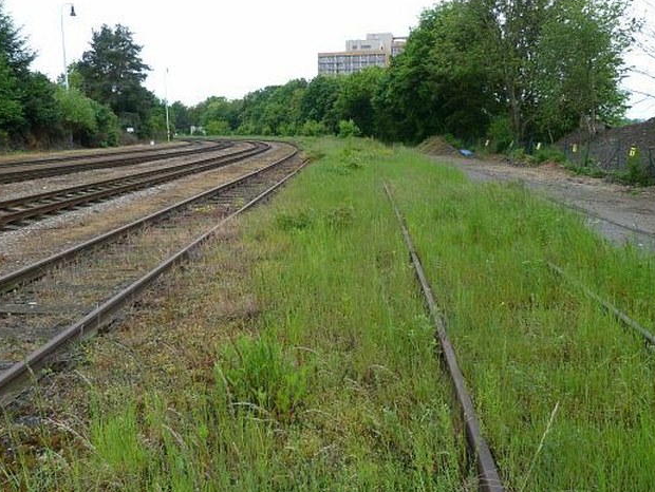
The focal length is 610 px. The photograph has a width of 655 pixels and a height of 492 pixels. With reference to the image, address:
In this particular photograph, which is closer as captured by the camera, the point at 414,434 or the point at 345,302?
the point at 414,434

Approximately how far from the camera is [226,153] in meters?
42.0

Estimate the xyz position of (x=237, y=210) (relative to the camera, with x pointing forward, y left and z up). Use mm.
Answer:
(13715, 2015, 791)

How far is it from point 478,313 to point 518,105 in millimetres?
40417

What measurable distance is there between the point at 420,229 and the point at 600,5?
86.2 ft

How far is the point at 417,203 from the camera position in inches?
519

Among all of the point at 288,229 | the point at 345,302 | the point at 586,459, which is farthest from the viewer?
the point at 288,229

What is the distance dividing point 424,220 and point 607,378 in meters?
6.96

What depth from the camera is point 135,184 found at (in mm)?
18928

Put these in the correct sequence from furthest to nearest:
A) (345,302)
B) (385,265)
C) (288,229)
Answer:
(288,229), (385,265), (345,302)

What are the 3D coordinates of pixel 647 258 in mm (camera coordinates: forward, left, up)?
(6788, -3552, -135)

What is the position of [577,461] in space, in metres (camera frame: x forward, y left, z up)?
(3.02, -1.23, -1.06)

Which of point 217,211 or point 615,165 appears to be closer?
point 217,211

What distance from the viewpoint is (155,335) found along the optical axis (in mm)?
5517

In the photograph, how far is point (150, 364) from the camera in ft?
15.7

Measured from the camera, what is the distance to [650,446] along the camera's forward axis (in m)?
3.07

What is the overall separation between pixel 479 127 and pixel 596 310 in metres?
49.2

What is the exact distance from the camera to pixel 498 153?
4152 centimetres

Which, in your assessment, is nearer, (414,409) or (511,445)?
(511,445)

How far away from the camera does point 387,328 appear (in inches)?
199

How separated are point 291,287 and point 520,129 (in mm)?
38647

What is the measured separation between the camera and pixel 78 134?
5384cm

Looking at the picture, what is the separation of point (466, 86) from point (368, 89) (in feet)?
90.2
